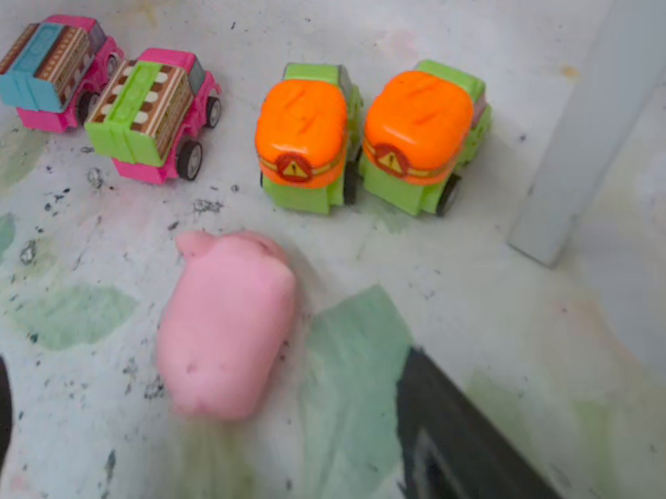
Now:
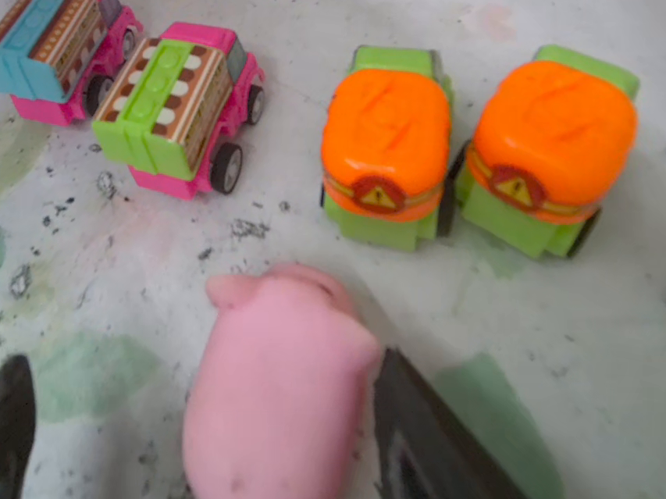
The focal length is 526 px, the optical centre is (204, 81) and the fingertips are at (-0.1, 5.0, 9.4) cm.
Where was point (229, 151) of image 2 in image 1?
[191, 147]
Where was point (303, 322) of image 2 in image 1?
[243, 262]
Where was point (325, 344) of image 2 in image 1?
[258, 277]
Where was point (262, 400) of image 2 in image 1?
[208, 308]
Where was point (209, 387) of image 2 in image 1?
[175, 309]
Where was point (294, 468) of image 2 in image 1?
[231, 356]
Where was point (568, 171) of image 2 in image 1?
[422, 145]
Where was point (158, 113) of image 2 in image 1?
[135, 115]
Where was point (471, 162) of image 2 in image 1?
[365, 145]
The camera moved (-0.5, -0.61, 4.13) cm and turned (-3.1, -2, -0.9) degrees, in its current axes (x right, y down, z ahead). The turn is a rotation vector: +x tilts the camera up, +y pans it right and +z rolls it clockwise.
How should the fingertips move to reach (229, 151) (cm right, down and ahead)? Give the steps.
Match in image 1: (191, 147)
Lens distortion: small
With the camera's turn undone = (191, 147) rotated by (3.1, 2, 0.9) degrees = (209, 118)
Disparity in y = 118 - 151 = -33 px
Pixels from centre = 118 - 81 = 37 px
Depth = (focal length * move down - pixels from centre * move ahead) / disparity = (526 * (-0.61) - 37 * 4.13) / (-33) = (-320.86 - 152.81) / (-33) = -473.67 / (-33) = 14.4 cm
Right of the camera = (x - centre x) * depth / focal length = (229 - 204) * 14.4 / 526 = 0.7 cm
Down from the camera = (y - centre y) * depth / focal length = (151 - 81) * 14.4 / 526 = 1.9 cm
From the fingertips = (right, down, depth) - fingertips = (0.7, 1.9, 14.4) - (-0.1, 5.0, 9.4) = (0.8, -3.1, 5.0) cm
Is that point where the fingertips would close? no
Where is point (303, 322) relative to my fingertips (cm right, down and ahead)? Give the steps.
Match in image 1: (243, 262)
Lens distortion: small
With the camera's turn undone = (243, 262) rotated by (3.1, 2, 0.9) degrees = (258, 232)
Disparity in y = 232 - 322 = -90 px
Pixels from centre = 232 - 81 = 151 px
Depth = (focal length * move down - pixels from centre * move ahead) / disparity = (526 * (-0.61) - 151 * 4.13) / (-90) = (-320.86 - 623.63) / (-90) = -944.49 / (-90) = 10.5 cm
Right of the camera ~ 2.0 cm
Down from the camera ~ 4.5 cm
From the fingertips = (right, down, depth) - fingertips = (2.0, 4.5, 10.5) - (-0.1, 5.0, 9.4) = (2.1, -0.5, 1.1) cm
Is that point where the fingertips would close? maybe
